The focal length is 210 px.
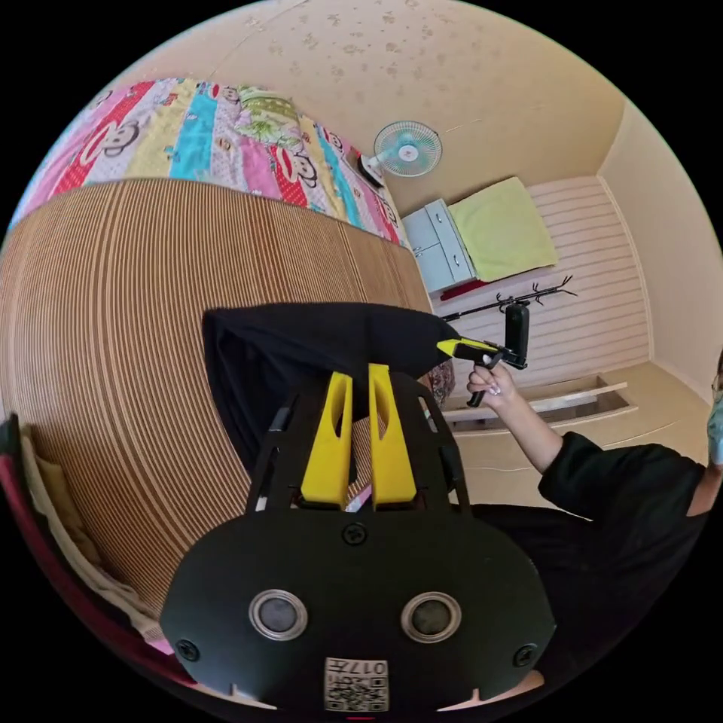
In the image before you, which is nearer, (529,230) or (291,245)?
(291,245)

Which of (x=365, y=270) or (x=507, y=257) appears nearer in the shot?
(x=365, y=270)

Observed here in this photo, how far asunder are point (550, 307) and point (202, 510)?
316.6cm

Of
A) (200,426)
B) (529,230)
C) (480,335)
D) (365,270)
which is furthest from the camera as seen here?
(480,335)

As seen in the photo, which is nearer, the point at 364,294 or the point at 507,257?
the point at 364,294

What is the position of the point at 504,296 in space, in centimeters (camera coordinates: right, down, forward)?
(168.6, -87.7, 216.2)

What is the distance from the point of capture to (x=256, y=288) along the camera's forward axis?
1.438 feet

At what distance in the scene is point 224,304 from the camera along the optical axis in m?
0.37

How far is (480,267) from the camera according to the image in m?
2.09

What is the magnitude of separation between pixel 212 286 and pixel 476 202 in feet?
9.22

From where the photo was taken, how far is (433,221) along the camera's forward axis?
6.619 ft

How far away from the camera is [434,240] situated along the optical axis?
2.08 m

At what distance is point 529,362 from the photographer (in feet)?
7.29

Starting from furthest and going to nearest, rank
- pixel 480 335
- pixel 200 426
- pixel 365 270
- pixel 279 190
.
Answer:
pixel 480 335
pixel 365 270
pixel 279 190
pixel 200 426

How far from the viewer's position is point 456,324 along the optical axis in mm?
2564

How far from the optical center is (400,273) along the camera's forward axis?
3.500ft

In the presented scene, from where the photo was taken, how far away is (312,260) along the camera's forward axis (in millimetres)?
599

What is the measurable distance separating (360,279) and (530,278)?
2.41 meters

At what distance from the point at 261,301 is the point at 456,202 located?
9.141ft

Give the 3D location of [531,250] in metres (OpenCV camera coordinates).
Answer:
(1.849, -1.317, 1.696)

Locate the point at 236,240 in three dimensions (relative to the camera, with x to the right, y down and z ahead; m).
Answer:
(-0.318, -0.313, 0.404)

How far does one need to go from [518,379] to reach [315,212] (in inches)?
113.39

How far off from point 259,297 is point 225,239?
0.17 metres
